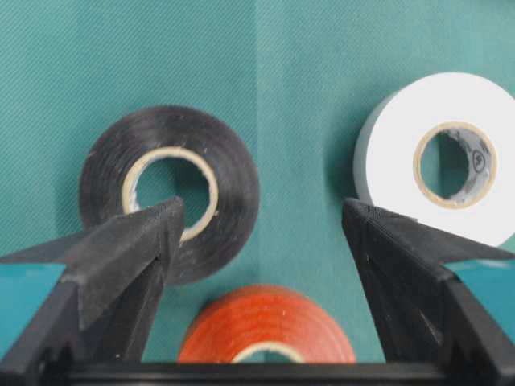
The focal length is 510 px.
Prompt: The orange tape at column 269, row 326: how long in cm?
Response: 5.8 cm

Prompt: Looking at the orange tape at column 269, row 326, how wide is it in cm?
Response: 2.7 cm

Prompt: The orange tape at column 269, row 326 — depth in cm?
Response: 20.1 cm

Prompt: Straight-line distance, the orange tape at column 269, row 326 to the white tape at column 393, row 152 in cm?
Response: 8.6 cm

